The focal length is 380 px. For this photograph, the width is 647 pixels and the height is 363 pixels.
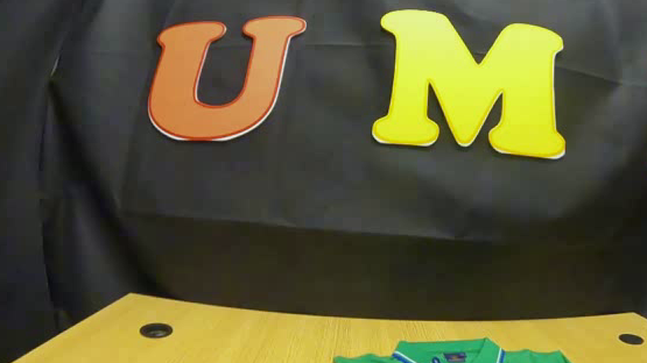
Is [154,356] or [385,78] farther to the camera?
[385,78]

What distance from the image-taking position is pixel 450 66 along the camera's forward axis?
585 millimetres

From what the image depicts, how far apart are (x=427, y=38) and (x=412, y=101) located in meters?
0.143

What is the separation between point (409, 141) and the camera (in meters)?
0.584

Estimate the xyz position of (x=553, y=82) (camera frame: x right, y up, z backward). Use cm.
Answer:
(38.8, 21.7, -54.5)

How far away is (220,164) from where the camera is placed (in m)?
0.608

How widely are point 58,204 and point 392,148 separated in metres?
0.656

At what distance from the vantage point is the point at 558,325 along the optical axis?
51.5cm

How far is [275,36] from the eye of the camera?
2.085 feet

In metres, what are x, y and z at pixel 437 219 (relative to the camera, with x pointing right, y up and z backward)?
(0.179, -0.065, -0.563)

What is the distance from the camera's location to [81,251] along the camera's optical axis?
630 millimetres

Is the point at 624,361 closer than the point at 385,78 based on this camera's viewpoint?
Yes

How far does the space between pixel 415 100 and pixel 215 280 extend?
481 millimetres

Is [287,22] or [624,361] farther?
[287,22]

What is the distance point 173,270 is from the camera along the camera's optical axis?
1.995 ft

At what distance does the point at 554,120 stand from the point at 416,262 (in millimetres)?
365

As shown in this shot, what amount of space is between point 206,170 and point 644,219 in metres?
0.802

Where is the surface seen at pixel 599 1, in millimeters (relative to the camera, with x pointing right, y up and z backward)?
(545, 473, -540)

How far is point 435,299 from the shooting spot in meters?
0.573

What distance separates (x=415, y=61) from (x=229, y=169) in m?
0.372

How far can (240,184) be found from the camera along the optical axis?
602 mm
